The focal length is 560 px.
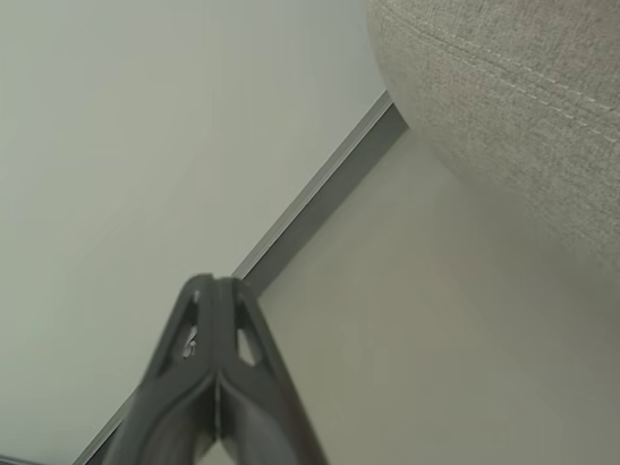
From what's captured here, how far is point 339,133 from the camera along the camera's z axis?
2.309 ft

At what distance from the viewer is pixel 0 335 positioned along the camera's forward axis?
2.201 ft

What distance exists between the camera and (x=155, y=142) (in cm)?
61.7

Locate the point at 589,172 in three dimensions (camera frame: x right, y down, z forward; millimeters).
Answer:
(98, -21, 219)

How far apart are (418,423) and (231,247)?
0.314 m

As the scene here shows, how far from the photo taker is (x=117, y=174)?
2.033 ft

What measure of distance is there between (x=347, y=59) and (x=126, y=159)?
0.277 meters

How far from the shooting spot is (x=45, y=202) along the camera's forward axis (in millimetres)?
602

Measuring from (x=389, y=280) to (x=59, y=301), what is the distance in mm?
416

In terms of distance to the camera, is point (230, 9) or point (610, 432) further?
point (230, 9)

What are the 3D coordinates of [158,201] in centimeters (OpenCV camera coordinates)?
(-18.4, -3.8, 65.8)

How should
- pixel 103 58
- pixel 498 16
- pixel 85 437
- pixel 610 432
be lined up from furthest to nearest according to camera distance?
pixel 85 437 > pixel 103 58 > pixel 610 432 > pixel 498 16

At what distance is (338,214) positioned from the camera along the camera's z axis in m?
0.793

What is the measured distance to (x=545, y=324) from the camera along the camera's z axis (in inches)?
21.02

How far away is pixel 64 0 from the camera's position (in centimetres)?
50.4

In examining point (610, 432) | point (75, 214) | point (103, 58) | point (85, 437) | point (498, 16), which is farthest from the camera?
point (85, 437)

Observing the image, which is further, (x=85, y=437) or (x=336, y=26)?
(x=85, y=437)

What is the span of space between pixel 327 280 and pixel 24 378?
44.7cm

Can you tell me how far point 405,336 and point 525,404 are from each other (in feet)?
0.473

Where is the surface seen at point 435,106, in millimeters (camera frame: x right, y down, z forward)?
(63, -65, 307)

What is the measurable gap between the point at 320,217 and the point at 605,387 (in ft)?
1.382

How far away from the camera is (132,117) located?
592 millimetres

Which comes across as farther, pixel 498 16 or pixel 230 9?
pixel 230 9
